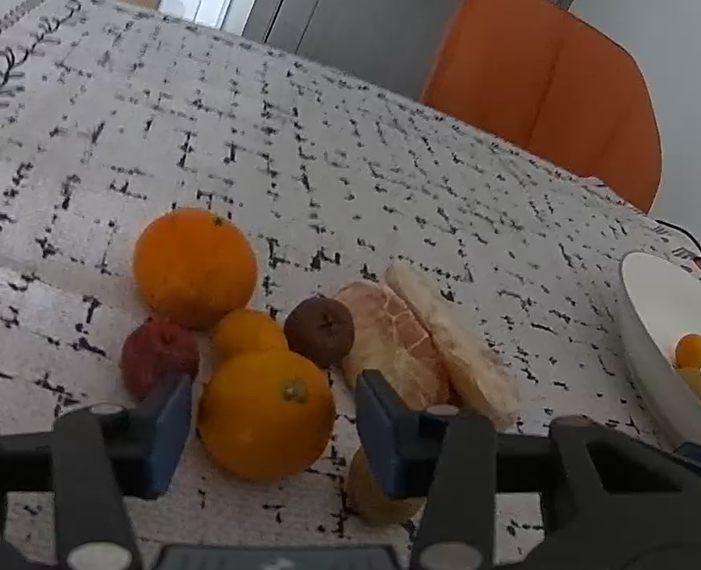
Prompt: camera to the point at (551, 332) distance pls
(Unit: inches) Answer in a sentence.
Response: The point at (551, 332) has a depth from the camera of 12.6 inches.

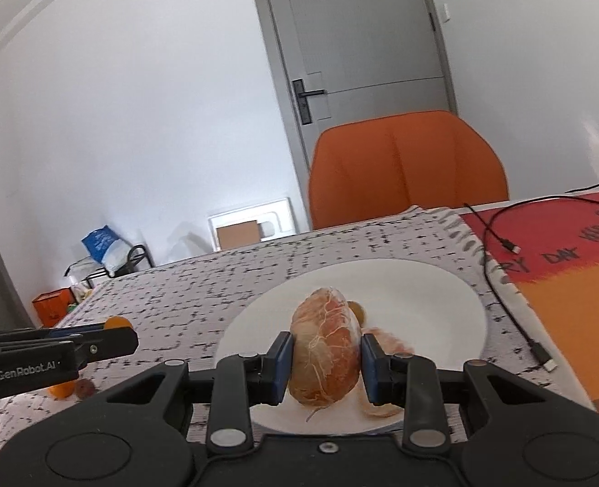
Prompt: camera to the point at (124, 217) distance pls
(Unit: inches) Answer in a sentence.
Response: The point at (124, 217) has a depth from the camera of 76.0 inches.

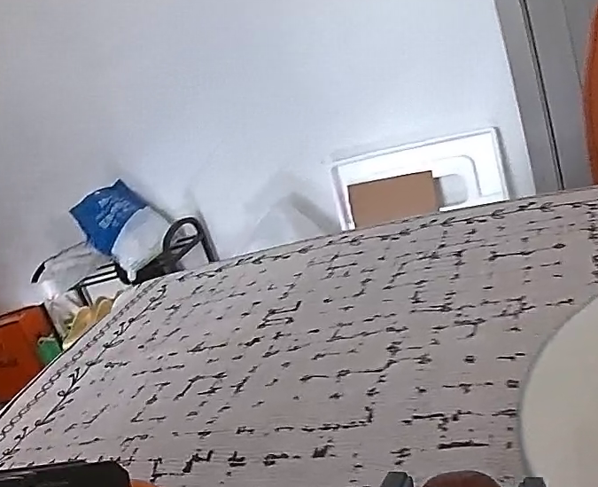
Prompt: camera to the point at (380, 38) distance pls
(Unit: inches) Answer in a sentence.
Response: The point at (380, 38) has a depth from the camera of 66.9 inches.

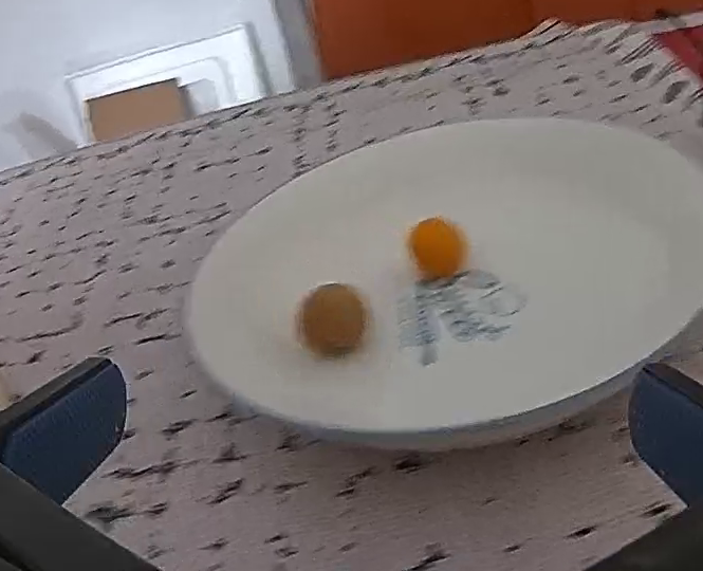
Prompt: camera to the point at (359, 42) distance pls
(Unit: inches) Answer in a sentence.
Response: The point at (359, 42) has a depth from the camera of 29.3 inches.

